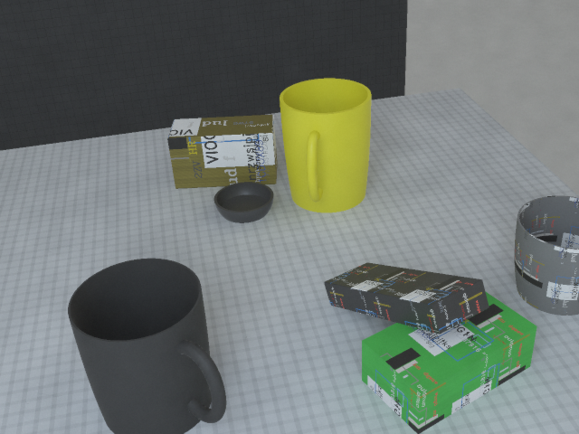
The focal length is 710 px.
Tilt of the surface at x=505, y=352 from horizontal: 90°
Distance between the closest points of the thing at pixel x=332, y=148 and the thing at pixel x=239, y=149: 18 millimetres
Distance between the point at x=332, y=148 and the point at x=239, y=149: 130 millimetres
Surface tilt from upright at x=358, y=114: 0°
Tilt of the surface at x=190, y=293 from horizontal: 90°
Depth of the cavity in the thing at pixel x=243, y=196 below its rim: 13 millimetres
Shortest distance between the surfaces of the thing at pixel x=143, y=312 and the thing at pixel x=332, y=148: 217 millimetres
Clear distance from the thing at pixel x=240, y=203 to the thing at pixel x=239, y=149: 21 millimetres
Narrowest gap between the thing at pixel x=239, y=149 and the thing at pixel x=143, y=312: 283 millimetres
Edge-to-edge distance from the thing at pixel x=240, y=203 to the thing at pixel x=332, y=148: 21 millimetres
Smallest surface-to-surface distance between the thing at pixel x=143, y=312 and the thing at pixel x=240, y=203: 203 millimetres
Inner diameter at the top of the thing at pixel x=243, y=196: 59 millimetres
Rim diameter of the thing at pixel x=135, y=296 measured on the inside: 90 millimetres
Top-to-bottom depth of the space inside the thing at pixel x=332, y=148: 110 millimetres
